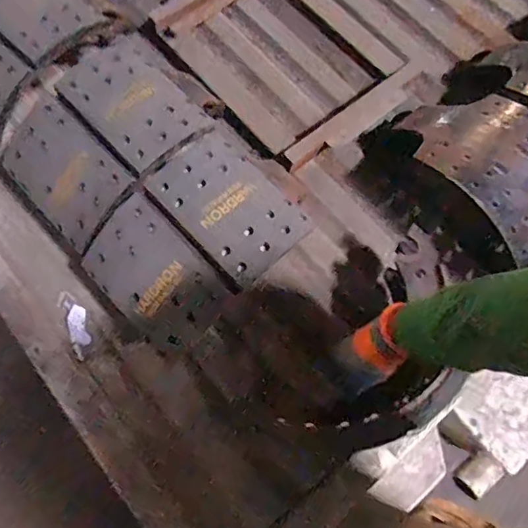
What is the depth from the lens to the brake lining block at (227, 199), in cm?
70.5
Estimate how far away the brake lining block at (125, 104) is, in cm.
75.6
